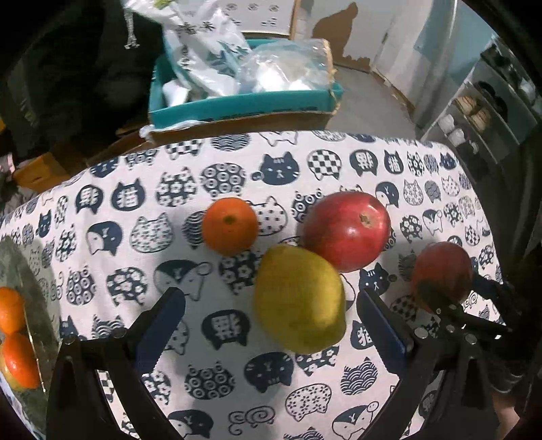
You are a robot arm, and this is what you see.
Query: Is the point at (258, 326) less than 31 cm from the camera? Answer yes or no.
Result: Yes.
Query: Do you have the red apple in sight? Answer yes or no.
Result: Yes.
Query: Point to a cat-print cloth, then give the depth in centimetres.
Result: (135, 210), 16.7 cm
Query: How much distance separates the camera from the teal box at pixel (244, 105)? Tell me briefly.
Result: Depth: 29.2 cm.
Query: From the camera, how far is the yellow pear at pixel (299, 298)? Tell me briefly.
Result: Its depth is about 11.7 cm.
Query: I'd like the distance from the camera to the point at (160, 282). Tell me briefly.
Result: Roughly 15.1 cm.
